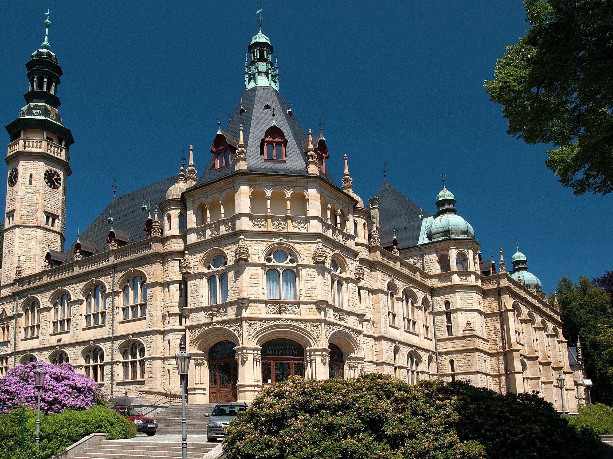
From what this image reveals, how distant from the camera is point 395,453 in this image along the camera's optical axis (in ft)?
59.7

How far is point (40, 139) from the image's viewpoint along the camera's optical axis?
49695mm

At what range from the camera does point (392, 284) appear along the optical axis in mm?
44354

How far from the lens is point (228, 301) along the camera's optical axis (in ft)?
114

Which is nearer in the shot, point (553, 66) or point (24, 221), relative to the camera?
point (553, 66)

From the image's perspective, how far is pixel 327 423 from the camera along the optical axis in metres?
18.7

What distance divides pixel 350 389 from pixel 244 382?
14185mm

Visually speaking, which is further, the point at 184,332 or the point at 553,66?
the point at 184,332

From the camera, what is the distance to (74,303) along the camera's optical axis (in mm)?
42641

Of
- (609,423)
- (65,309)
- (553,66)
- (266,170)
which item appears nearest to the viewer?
(553,66)

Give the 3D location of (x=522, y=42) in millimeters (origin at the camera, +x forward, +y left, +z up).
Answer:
(17768, -5687, 4932)

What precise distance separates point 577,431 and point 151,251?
26.0 metres

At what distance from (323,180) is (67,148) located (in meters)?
25.8

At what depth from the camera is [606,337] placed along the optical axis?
56.0m

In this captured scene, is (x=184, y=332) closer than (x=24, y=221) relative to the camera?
Yes

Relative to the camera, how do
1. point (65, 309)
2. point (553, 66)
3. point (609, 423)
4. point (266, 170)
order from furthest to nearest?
point (65, 309) → point (266, 170) → point (609, 423) → point (553, 66)

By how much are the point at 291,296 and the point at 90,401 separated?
1148cm

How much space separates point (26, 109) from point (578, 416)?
42962mm

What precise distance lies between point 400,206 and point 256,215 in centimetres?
2296

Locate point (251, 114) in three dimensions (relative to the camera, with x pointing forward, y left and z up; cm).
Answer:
(4075, 340, 708)

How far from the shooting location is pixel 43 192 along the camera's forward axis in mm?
49227

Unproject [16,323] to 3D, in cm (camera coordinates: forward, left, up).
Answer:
(4622, 2054, -666)

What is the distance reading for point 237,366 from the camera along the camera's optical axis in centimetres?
3466
